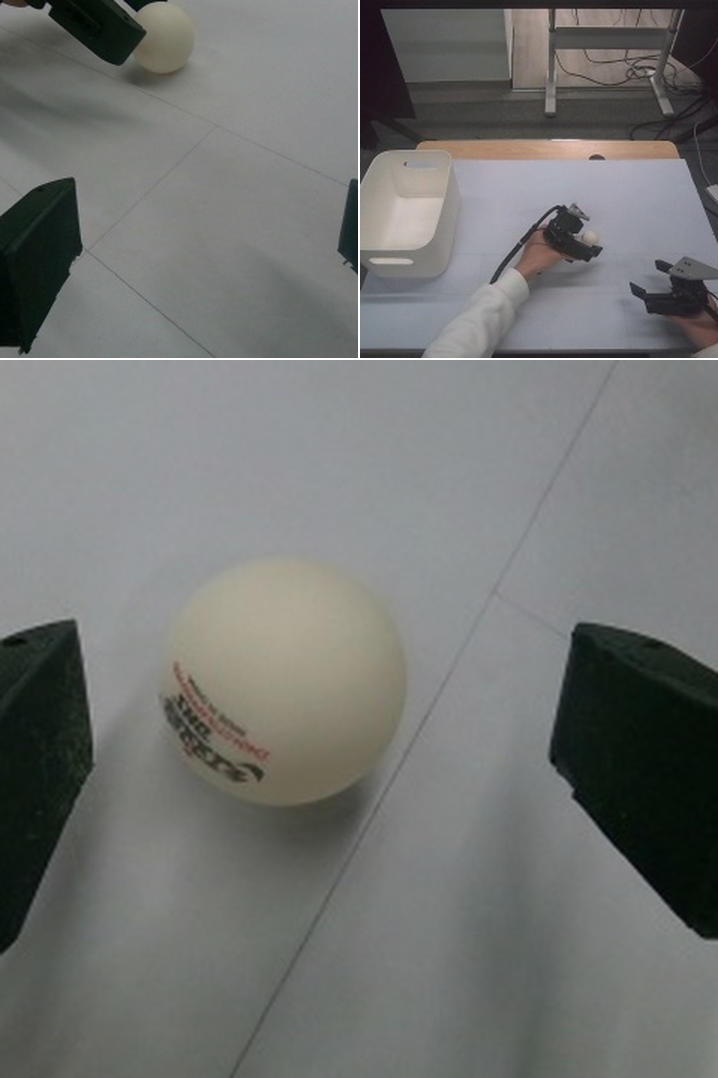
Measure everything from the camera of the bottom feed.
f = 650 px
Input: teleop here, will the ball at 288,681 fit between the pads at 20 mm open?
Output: no
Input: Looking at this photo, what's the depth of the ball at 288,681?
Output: 8.9 cm
